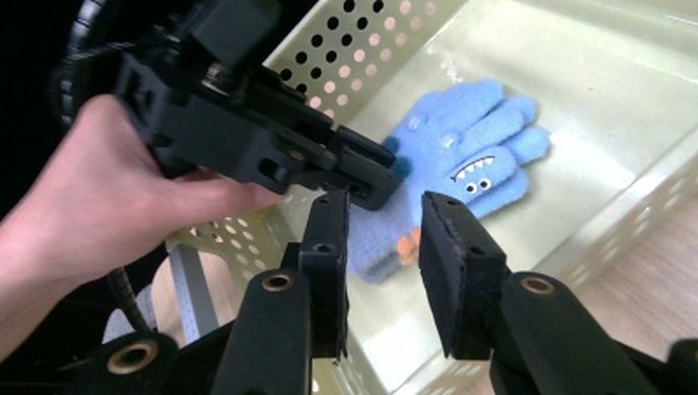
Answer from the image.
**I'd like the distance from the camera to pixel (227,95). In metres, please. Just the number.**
0.161

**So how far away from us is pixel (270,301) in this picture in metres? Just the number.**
0.063

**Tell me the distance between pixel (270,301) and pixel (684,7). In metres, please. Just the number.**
0.241

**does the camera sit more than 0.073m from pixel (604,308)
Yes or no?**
yes

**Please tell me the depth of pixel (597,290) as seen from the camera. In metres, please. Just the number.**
0.169

